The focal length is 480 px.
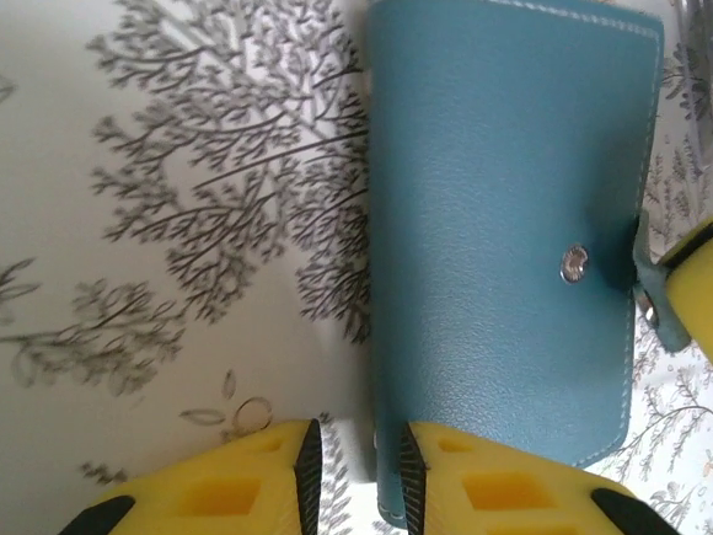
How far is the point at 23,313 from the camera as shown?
0.065 meters

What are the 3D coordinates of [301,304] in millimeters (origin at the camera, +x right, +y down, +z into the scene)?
(-11, 7, 92)

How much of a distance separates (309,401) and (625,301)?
8.1 centimetres

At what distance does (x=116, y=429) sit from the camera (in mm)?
75

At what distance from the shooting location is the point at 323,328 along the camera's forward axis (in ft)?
0.314

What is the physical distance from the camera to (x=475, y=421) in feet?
0.331

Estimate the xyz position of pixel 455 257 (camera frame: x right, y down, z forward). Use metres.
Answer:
(0.019, -0.002, 0.090)

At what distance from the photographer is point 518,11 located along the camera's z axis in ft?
0.280

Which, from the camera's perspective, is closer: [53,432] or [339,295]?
[53,432]

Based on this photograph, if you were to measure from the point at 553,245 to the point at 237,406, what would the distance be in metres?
0.072

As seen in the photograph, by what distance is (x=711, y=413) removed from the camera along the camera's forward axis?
248 mm

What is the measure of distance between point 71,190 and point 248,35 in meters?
0.037

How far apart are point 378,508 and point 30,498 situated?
0.214 feet

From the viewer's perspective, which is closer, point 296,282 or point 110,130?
point 110,130

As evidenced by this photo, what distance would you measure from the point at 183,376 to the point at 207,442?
0.044ft

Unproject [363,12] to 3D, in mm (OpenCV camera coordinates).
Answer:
(1, -48, 91)

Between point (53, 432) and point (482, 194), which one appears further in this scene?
point (482, 194)

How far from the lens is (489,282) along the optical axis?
9.5 cm

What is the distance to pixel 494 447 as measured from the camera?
0.076 m

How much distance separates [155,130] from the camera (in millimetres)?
72

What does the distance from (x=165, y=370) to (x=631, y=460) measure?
0.196 metres
